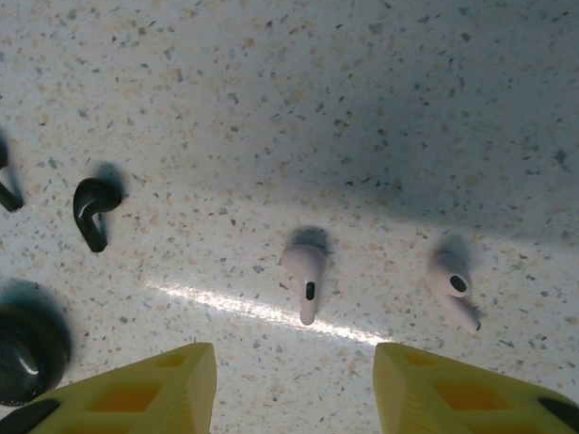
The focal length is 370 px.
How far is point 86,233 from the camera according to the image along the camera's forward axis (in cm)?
14.8

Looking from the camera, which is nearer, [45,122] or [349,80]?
[349,80]

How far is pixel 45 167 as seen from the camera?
155 mm

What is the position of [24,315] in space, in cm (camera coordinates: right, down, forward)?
(-12.0, 4.5, 16.3)

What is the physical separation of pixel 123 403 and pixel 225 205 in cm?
8.3

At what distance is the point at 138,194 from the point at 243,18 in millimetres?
78

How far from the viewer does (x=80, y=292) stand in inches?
6.55

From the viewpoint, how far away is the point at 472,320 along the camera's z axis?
5.10 inches

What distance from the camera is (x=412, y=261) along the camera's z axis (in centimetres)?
13.4

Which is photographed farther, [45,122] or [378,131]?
[45,122]

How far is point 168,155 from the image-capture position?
14.3 centimetres

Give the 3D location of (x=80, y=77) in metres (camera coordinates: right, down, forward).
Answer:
(-0.081, -0.054, 0.142)

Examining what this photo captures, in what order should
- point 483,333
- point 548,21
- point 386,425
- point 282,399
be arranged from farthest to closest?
point 282,399, point 483,333, point 548,21, point 386,425

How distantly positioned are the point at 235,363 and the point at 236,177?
3.20 inches

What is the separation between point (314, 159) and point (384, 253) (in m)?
0.043

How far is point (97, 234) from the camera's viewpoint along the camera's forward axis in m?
0.150

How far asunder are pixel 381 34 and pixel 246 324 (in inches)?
4.69

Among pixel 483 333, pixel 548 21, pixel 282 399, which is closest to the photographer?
pixel 548 21

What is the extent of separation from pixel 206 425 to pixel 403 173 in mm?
97

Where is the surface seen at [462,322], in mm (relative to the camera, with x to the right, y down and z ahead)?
(62, 38, 130)

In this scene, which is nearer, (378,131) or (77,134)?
(378,131)

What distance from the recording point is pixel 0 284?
175mm

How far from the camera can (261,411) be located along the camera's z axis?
0.162 metres
